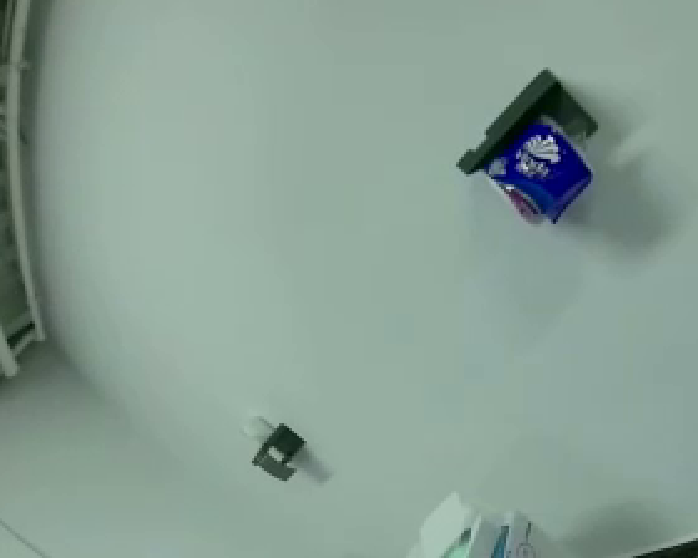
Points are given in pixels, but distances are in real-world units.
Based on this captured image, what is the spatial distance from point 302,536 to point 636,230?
1.892 metres

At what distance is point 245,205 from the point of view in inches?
34.77

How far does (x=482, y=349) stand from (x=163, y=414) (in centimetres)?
162.9

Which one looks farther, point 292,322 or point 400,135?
point 292,322

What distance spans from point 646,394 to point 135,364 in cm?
185.1

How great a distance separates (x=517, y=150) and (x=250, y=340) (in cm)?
85.7

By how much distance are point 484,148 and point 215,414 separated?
135.0 centimetres

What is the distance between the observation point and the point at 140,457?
199.1 centimetres

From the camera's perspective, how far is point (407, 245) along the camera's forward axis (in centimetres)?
70.4

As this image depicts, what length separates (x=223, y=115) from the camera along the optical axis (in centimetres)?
82.2

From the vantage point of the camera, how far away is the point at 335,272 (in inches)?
32.27

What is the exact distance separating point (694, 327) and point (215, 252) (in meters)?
1.055

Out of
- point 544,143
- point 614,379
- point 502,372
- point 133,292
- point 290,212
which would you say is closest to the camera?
point 544,143

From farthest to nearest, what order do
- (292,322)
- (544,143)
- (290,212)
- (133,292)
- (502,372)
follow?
(133,292) → (292,322) → (290,212) → (502,372) → (544,143)

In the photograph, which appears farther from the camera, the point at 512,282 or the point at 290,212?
the point at 290,212

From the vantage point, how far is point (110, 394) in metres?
2.045

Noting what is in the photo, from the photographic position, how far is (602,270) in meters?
0.520

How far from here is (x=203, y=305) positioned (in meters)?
1.132

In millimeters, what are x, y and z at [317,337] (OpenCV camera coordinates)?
(-77, 138, 928)

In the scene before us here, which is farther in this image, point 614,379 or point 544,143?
point 614,379

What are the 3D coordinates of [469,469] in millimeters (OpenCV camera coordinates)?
(294, 482, 841)

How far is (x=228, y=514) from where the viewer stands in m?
1.900

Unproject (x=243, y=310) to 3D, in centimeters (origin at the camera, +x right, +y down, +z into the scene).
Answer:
(-28.2, 7.6, 103.7)
